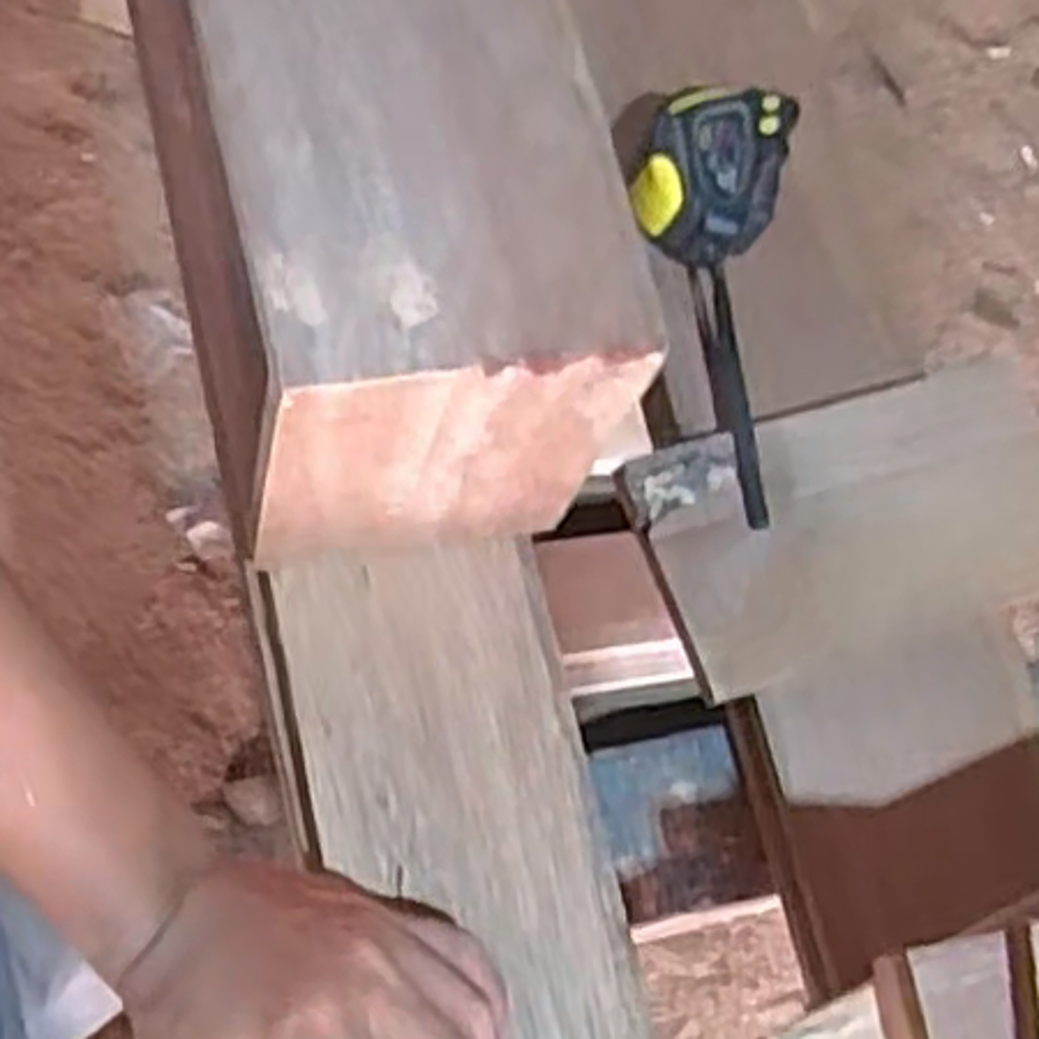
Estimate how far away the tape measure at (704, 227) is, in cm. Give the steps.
Endpoints: (784, 93), (752, 530)
Real size ≈ 19.6 cm
Size in the image = √((784 - 752)² + (530 - 93)²) = 438 px
Focal length ≈ 1400 px
Distance = focal length · real size / size in the image = 1400 · 19.6 / 438 = 62.6 cm
